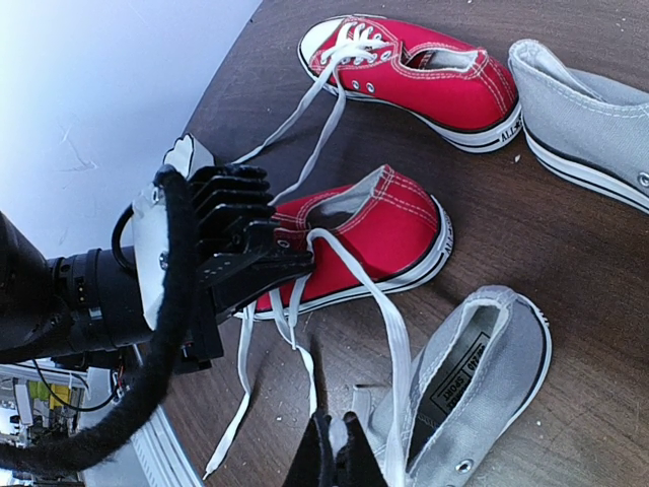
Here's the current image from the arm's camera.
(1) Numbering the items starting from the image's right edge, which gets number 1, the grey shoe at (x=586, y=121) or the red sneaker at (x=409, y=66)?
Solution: the grey shoe
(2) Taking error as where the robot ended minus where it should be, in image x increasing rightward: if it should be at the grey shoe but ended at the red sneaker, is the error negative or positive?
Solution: negative
